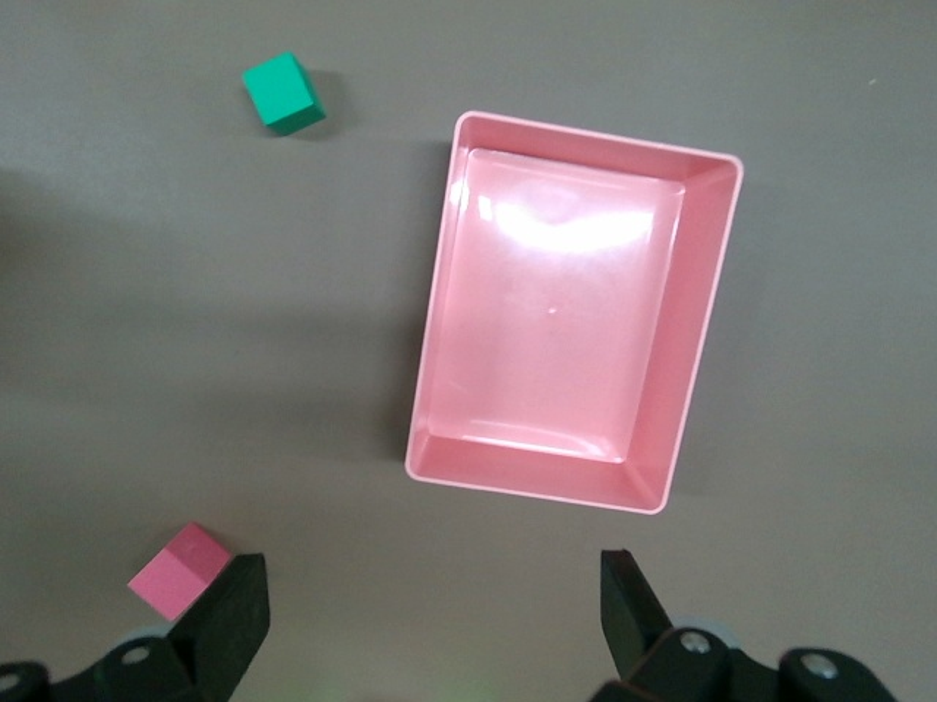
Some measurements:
Please give the three-axis offset from the jaws to the tray @ <573, 322>.
11.9 centimeters to the right, 4.2 centimeters up and 42.7 centimeters forward
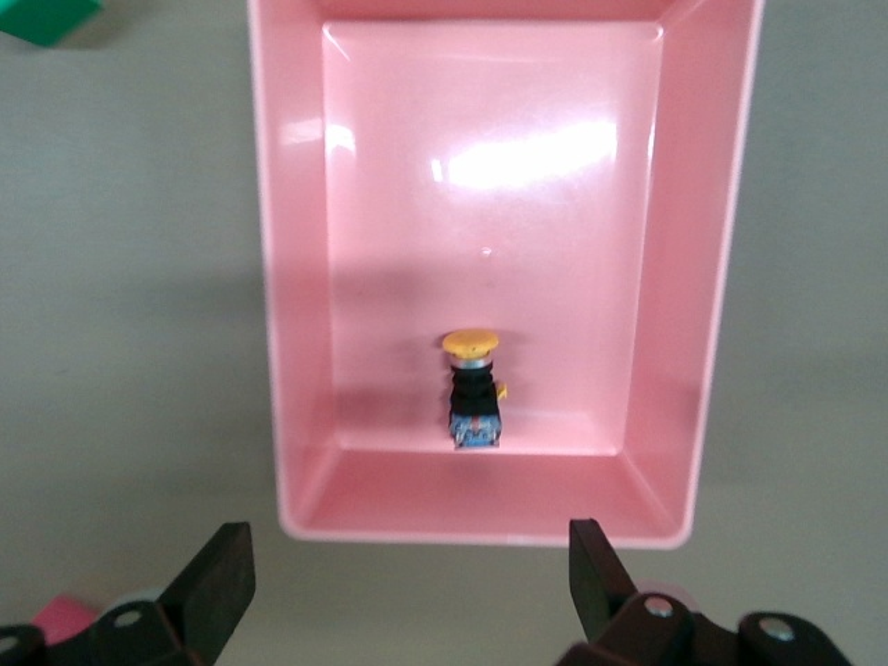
Please give the three-axis offset from the jaws to the tray @ <299, 346>.
7.8 centimeters to the left, 3.4 centimeters up and 17.1 centimeters forward
